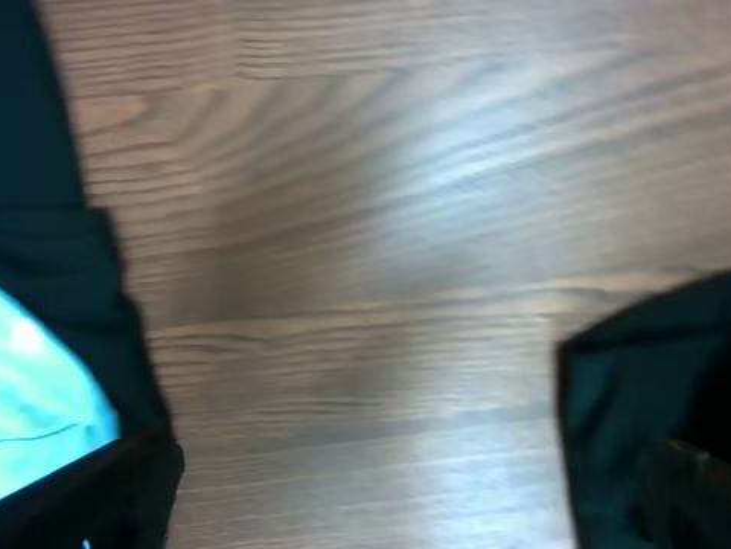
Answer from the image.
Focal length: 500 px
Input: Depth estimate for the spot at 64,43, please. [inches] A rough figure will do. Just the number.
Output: 10
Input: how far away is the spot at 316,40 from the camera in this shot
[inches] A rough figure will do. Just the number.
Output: 10
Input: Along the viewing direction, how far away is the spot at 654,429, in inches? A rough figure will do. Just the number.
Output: 11
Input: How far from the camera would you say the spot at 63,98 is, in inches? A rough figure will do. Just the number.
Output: 10
